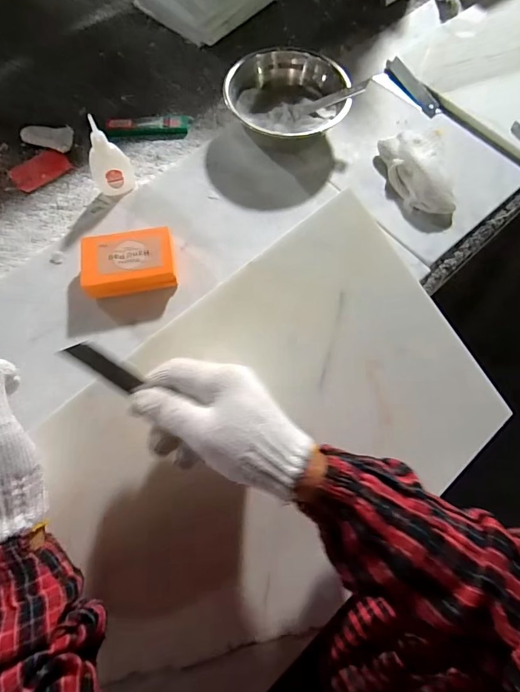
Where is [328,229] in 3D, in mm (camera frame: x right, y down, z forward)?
(67, -117, 396)

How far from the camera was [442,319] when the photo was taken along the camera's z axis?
428mm

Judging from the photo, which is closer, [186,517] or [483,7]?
[186,517]

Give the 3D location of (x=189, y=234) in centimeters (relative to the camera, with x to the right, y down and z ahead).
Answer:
(-8.0, -12.8, 45.0)

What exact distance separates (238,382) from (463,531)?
17.9 cm

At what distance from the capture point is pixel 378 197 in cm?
46.8

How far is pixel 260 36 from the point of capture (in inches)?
22.57

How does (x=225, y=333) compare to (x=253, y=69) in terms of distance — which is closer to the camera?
(x=225, y=333)

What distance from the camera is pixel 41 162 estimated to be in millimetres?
488

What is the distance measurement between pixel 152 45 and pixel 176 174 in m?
0.260

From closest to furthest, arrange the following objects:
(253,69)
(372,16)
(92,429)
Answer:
(92,429), (253,69), (372,16)

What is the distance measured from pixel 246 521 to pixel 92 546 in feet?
0.417

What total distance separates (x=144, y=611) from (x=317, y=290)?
31.1 centimetres

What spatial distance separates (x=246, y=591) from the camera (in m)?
0.373

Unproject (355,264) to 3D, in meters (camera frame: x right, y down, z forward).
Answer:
(0.096, -0.083, 0.406)

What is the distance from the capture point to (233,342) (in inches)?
14.86

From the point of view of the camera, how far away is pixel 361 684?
38.1 centimetres

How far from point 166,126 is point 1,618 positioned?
0.513 metres

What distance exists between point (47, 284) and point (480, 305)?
1.311 meters

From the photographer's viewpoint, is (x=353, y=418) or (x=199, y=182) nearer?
(x=353, y=418)

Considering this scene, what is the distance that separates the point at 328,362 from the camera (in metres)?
0.396

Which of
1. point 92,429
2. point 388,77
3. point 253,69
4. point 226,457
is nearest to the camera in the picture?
point 226,457

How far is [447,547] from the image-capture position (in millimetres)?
278
